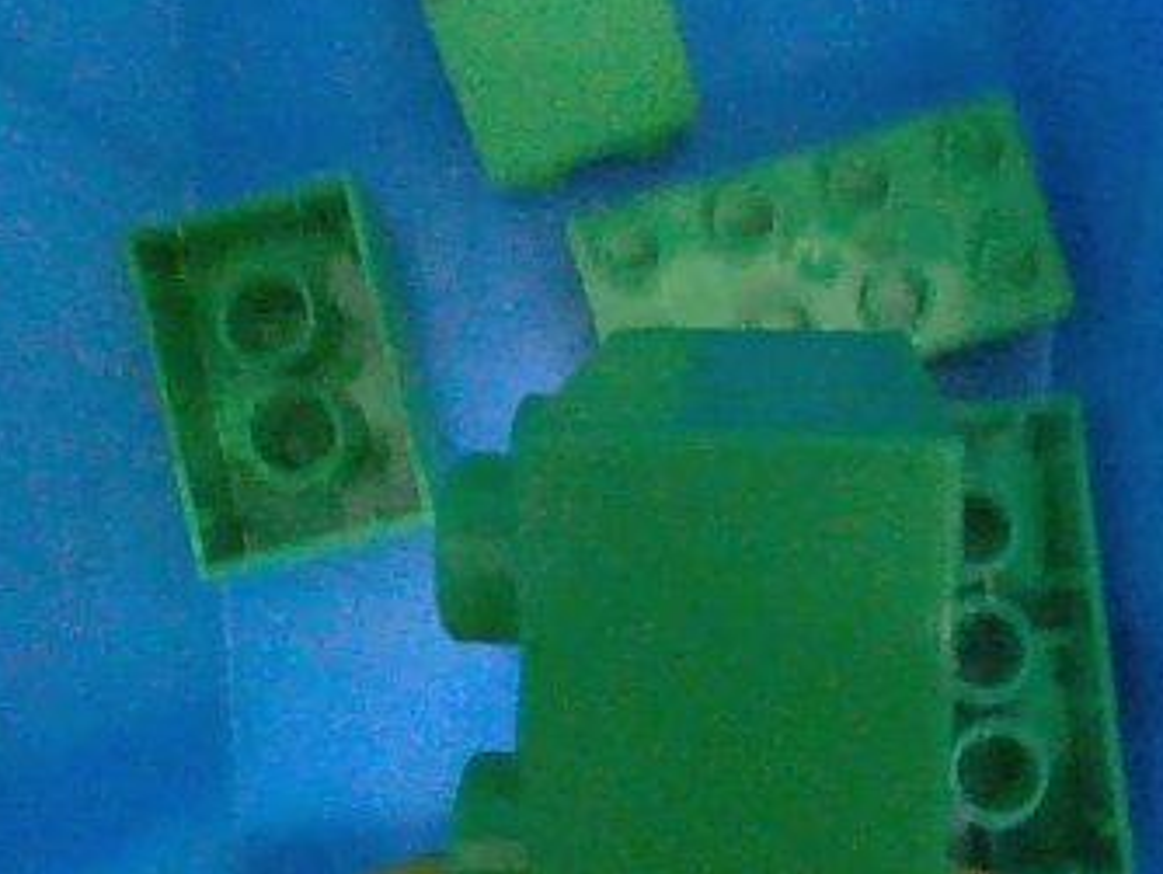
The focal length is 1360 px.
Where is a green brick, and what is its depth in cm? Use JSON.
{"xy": [907, 224], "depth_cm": 18.2}
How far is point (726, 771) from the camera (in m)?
0.062
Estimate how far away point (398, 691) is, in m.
0.196
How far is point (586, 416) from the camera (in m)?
0.063
